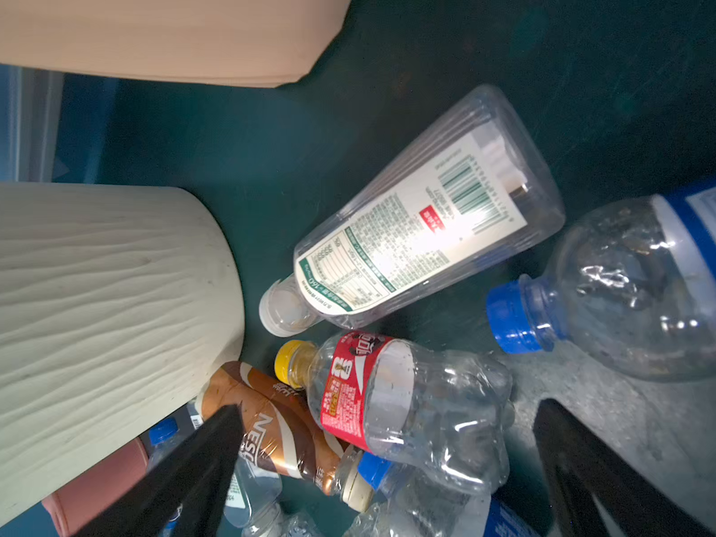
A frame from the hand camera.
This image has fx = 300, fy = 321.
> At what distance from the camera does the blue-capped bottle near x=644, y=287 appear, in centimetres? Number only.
8.9
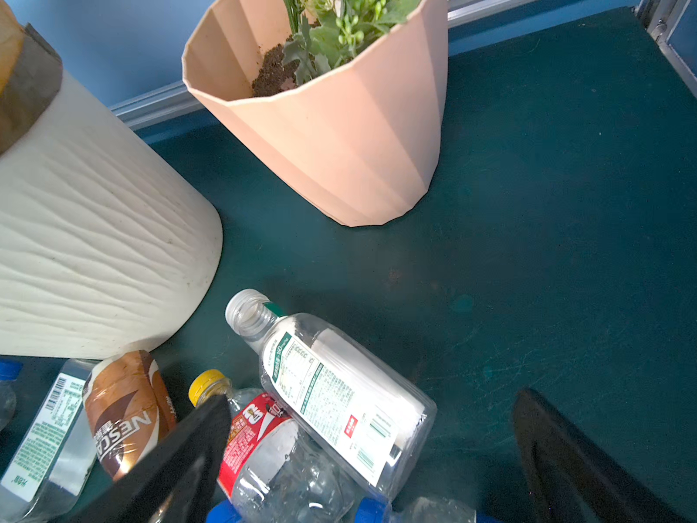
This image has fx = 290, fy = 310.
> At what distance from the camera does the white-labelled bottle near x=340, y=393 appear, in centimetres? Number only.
20.4
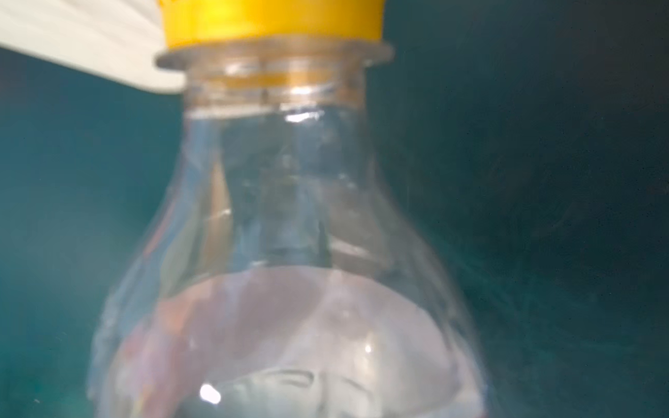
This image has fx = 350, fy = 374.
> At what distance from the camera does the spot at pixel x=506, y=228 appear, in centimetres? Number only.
16.4
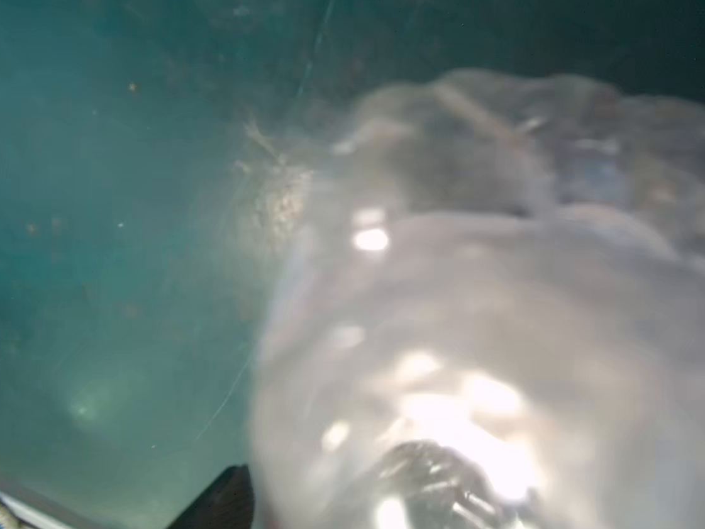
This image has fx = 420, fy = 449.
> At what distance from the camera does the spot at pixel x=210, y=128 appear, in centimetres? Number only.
10.2
